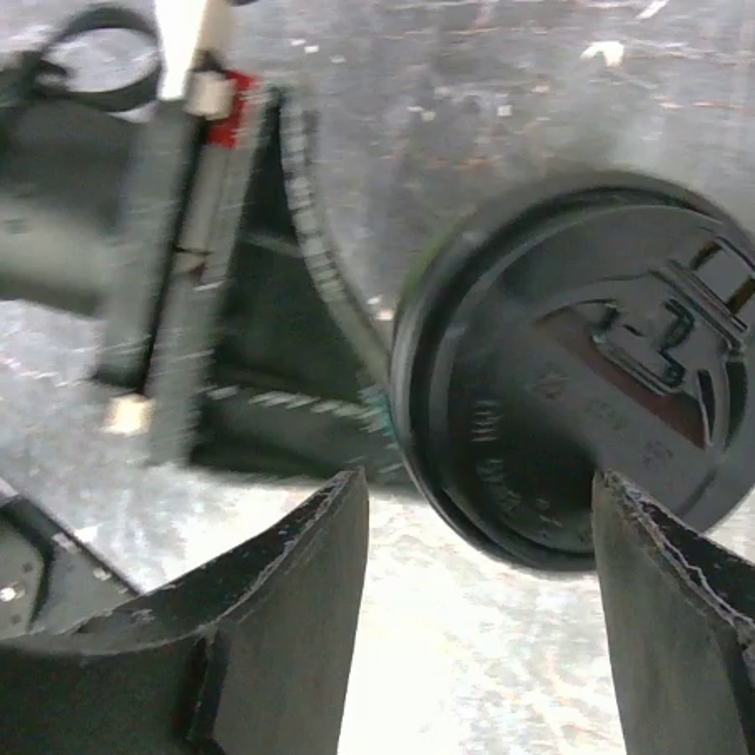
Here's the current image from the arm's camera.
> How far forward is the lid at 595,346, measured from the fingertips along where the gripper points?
1.5 centimeters
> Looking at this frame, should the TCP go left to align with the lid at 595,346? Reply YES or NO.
NO
